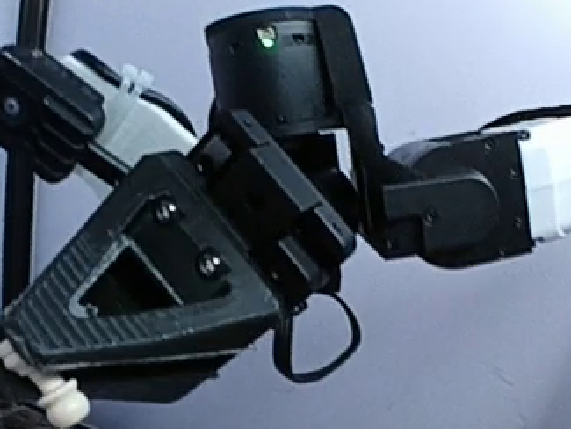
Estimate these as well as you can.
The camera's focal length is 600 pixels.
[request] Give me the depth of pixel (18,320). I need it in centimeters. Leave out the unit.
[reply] 13.0
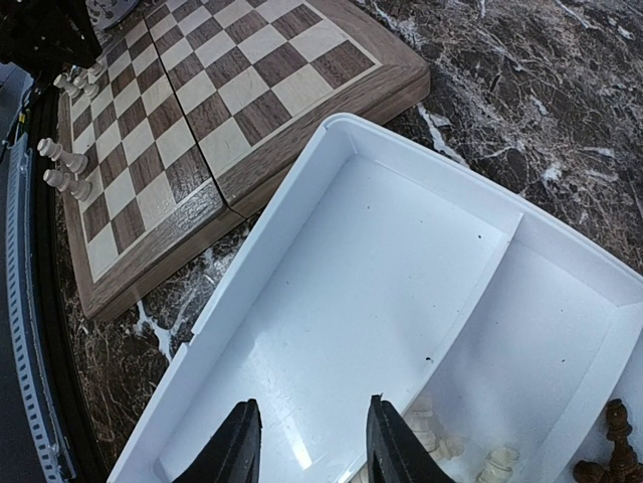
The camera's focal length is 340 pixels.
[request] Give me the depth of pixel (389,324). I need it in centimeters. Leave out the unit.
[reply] 16.9
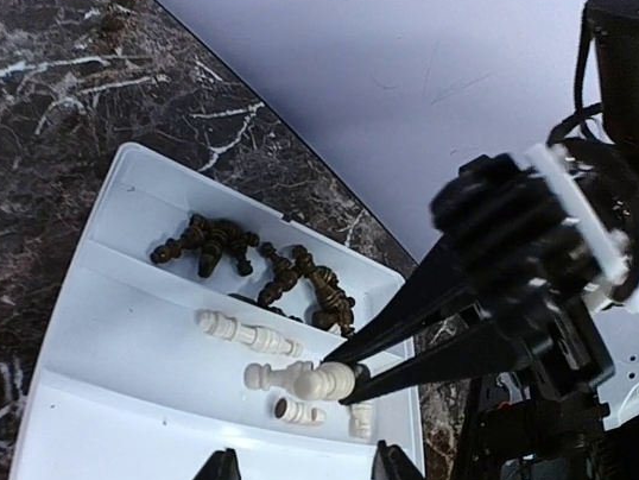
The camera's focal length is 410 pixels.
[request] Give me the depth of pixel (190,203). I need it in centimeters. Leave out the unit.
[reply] 29.9
